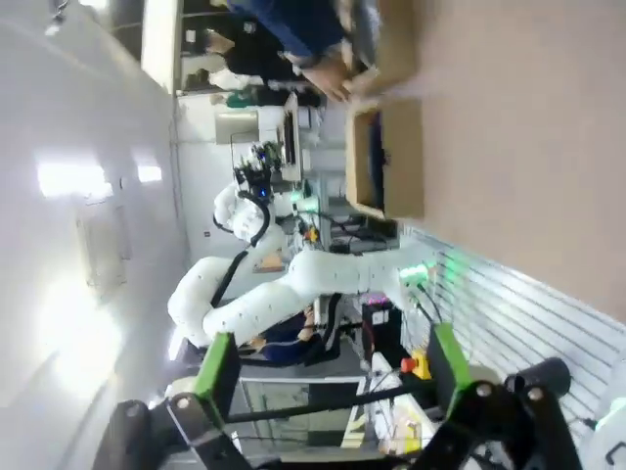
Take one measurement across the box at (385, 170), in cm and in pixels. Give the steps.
Real size ≈ 22.7 cm
Edge pixels: (385, 99), (385, 217)
Size in pixels = 217 - 99 = 118 px
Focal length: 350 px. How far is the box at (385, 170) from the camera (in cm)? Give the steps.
Depth = focal length × real size / size in pixels = 350 × 22.7 / 118 = 67.3 cm
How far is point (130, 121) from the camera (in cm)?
377.2
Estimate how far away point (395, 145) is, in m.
0.64
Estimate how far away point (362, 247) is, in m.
2.59
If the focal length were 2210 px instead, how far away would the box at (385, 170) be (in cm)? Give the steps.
Depth = focal length × real size / size in pixels = 2210 × 22.7 / 118 = 425.1 cm
